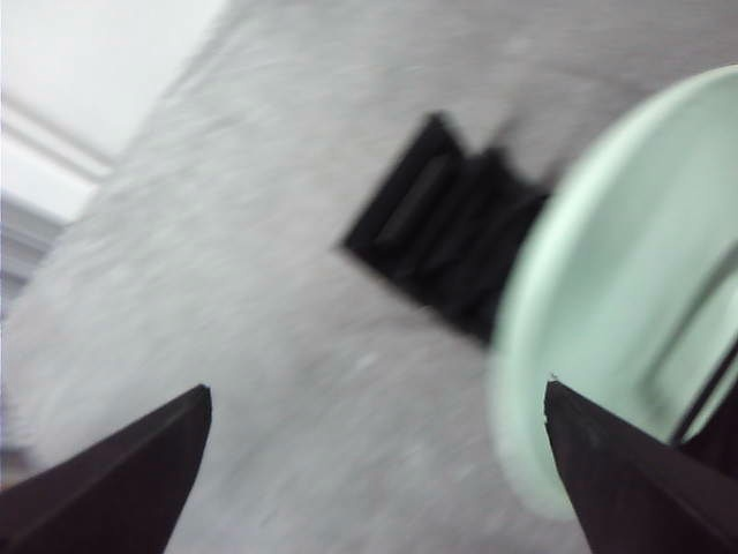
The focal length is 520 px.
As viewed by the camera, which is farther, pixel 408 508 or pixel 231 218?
pixel 231 218

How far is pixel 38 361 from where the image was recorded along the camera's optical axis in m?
0.60

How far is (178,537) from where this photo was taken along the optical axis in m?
0.43

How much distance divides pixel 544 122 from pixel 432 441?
25.4 cm

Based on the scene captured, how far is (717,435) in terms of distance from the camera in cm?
26.8

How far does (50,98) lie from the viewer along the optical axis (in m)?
1.20

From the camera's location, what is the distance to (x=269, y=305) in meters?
0.47

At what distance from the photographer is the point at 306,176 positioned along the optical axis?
0.51 meters

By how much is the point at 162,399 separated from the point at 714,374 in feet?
1.46

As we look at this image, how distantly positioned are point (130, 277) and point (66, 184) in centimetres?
91.0

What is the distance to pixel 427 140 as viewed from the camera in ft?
1.15

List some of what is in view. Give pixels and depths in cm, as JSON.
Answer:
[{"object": "green plate", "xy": [623, 300], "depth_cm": 23.0}, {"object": "rack", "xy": [438, 231], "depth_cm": 36.2}]

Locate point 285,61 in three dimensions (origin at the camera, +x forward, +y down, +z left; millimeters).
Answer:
(587, -240, 104)

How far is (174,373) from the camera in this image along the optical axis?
0.50m

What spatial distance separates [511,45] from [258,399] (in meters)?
0.37

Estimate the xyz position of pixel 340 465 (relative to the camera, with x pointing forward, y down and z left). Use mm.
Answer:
(386, 141, 28)

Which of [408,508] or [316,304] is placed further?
[316,304]

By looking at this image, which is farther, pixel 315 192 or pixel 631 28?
pixel 315 192
